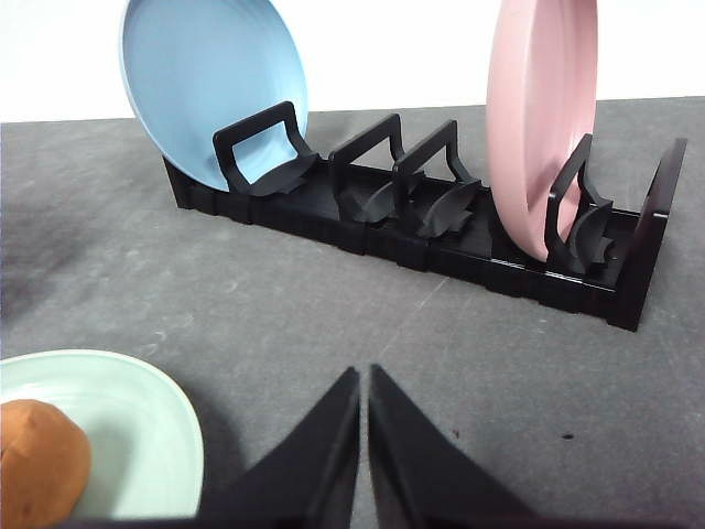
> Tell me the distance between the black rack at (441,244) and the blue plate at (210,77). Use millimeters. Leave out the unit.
268
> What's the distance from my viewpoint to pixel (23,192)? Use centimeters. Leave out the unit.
53.8
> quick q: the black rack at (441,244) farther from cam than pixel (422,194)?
no
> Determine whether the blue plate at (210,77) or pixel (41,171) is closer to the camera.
blue plate at (210,77)
